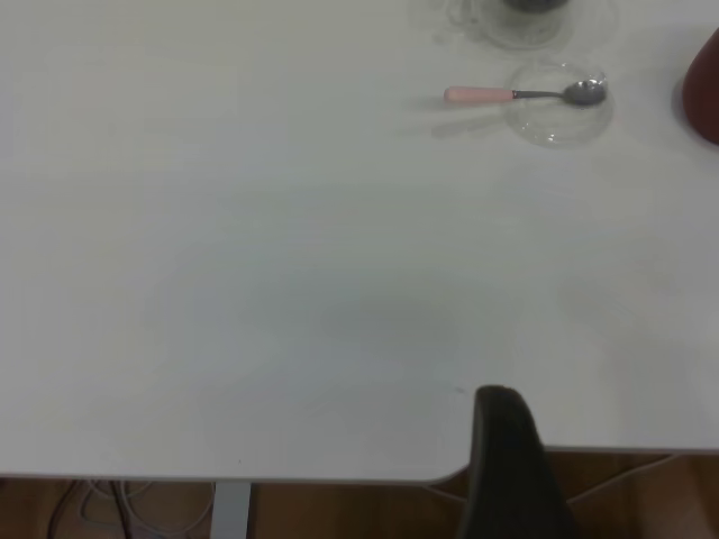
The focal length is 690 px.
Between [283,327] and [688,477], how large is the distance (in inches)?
41.40

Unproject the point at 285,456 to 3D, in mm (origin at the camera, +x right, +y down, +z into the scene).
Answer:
(-53, 118, 454)

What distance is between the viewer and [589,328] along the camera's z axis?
19.27 inches

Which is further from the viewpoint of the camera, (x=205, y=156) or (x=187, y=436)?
(x=205, y=156)

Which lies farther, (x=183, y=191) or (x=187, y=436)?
(x=183, y=191)

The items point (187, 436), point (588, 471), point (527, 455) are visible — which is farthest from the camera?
point (588, 471)

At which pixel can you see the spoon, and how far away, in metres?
[494,96], 0.569 metres

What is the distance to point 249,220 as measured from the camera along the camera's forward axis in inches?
20.78

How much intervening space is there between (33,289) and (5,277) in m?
0.02

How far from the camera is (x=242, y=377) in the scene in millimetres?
476

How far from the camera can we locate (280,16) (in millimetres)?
616

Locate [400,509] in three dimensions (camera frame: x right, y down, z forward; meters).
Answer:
(0.059, 0.410, 1.223)

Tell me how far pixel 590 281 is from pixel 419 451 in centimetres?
17.8

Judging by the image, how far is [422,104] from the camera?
1.881 ft

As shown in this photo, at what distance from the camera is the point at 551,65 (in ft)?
1.92

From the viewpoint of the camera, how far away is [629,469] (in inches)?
49.74

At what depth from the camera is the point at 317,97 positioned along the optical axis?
0.58 metres

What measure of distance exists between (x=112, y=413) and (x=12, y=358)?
0.08 meters
